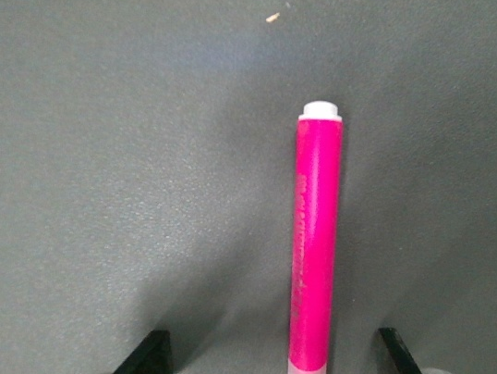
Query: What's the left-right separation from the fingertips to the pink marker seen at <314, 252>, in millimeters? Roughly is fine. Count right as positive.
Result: 16
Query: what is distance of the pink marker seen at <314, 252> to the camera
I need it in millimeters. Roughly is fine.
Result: 129
